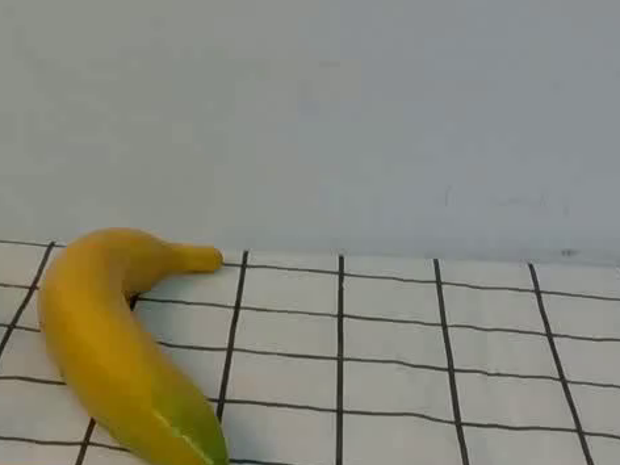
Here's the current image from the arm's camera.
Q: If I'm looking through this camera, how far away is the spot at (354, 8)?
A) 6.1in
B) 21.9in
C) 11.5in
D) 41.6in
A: B
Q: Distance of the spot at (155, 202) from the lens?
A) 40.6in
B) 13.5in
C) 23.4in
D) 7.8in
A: C
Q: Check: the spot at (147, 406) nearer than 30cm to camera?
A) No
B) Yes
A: A
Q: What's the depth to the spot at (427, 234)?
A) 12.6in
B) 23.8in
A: B
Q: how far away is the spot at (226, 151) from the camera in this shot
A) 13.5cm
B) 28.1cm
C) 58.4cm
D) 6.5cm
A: C
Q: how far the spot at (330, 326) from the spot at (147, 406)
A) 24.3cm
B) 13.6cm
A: B
